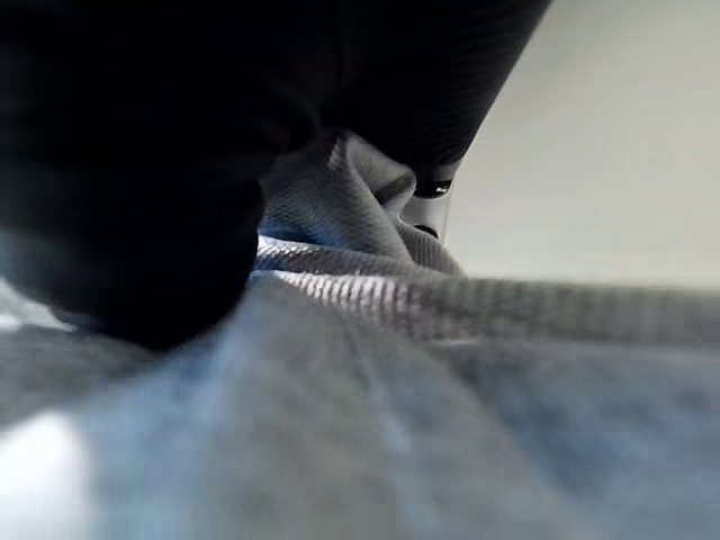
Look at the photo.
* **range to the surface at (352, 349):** 62 mm
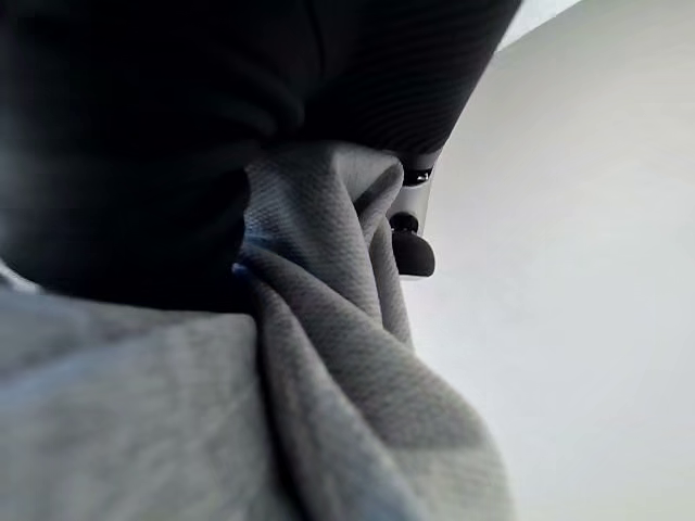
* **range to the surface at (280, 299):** 70 mm
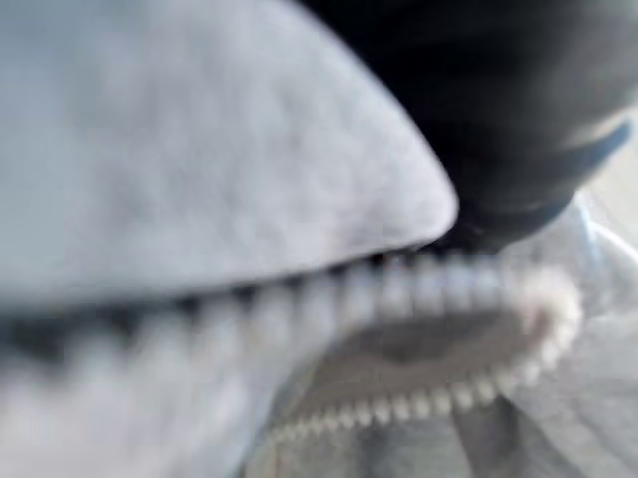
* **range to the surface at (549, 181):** 64 mm
